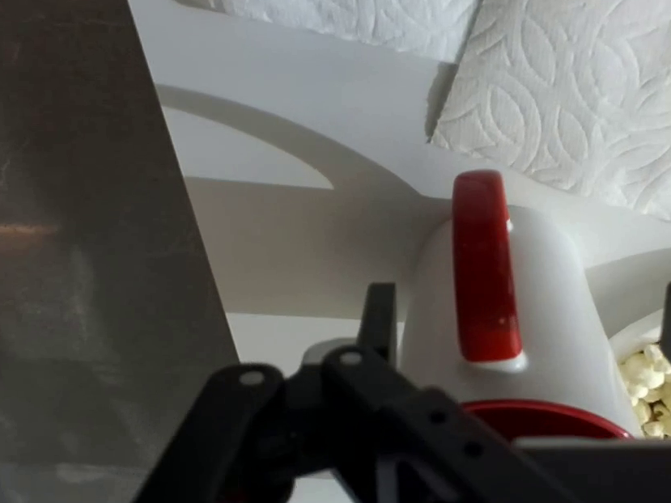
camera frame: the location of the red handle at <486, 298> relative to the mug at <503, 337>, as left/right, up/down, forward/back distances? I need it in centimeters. 0.5 to the left / 1.0 up / 0.1 back
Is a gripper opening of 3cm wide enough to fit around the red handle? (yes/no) yes
